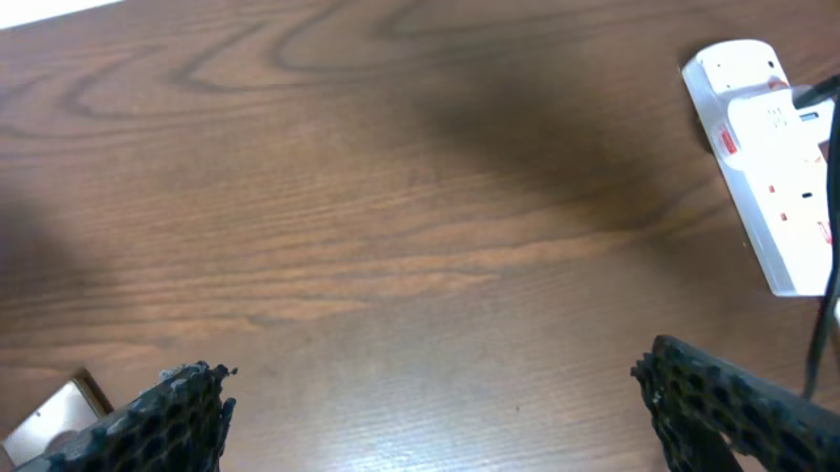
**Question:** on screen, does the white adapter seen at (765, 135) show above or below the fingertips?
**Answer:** Above.

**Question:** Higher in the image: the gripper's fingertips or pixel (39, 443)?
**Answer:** The gripper's fingertips.

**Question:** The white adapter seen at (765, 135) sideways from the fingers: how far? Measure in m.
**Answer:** Right 0.246m.

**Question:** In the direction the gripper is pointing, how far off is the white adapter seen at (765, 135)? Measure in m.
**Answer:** Approximately 0.231m.

